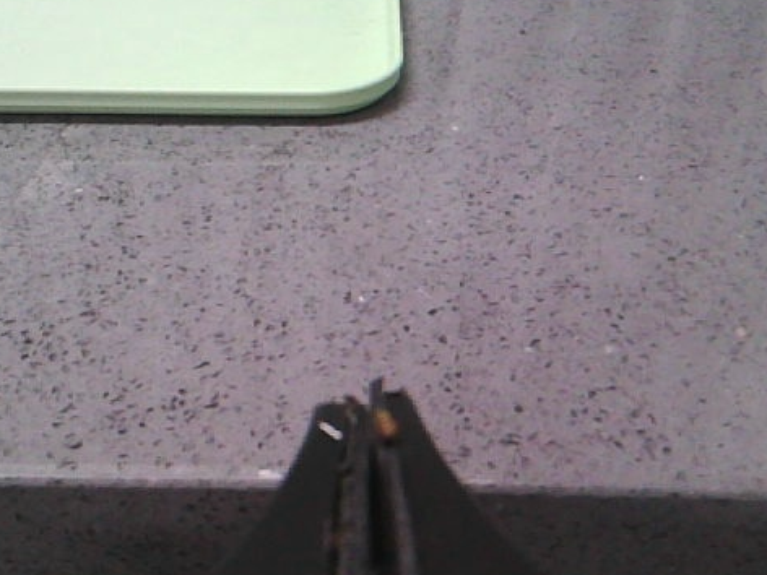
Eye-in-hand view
Compute the x-y correction (end-effector frame, no approach) needed to point the gripper at the light-green tray at <75, 13>. Give it in mm. Just the number. Use signs: + is right and down.
Answer:
[-139, -38]
how far in front of the tool tip is the light-green tray at <75, 13>, along the approach
Give it in mm. Just the number.
Answer:
307
